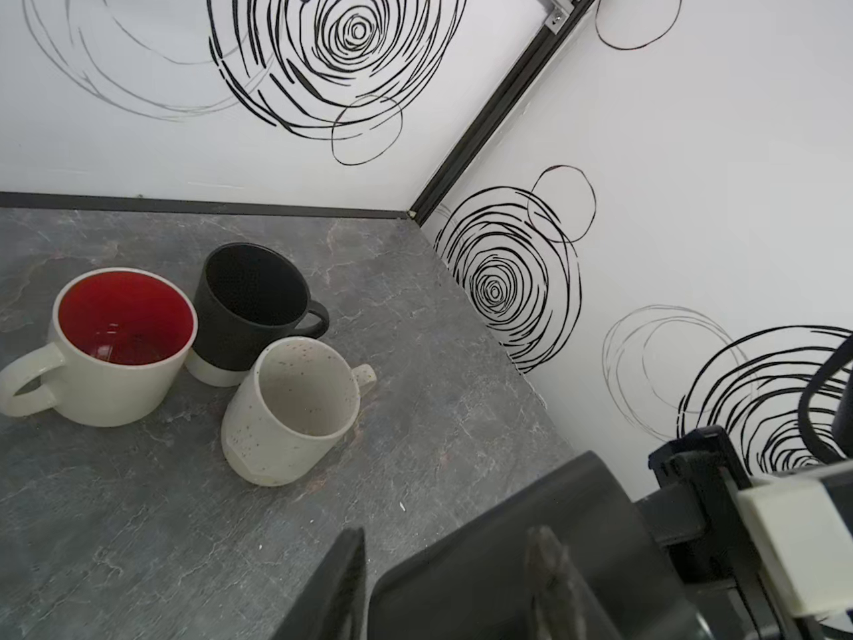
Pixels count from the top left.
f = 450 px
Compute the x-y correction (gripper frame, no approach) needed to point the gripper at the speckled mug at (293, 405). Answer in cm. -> The in-plane displacement from the gripper axis to the speckled mug at (293, 405) amounts to 13.9 cm to the left and 18.8 cm down.
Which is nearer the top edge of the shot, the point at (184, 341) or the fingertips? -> The point at (184, 341) is closer to the top edge than the fingertips.
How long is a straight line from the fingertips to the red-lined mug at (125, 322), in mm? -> Approximately 369 mm.
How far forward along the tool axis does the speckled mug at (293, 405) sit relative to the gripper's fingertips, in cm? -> 27.0 cm from the fingertips.
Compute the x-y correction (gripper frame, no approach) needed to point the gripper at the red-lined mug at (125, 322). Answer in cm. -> Move 25.4 cm to the left and 9.3 cm down.
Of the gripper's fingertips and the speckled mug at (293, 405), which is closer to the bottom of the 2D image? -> The gripper's fingertips are nearer the bottom of the 2D image than the speckled mug at (293, 405).
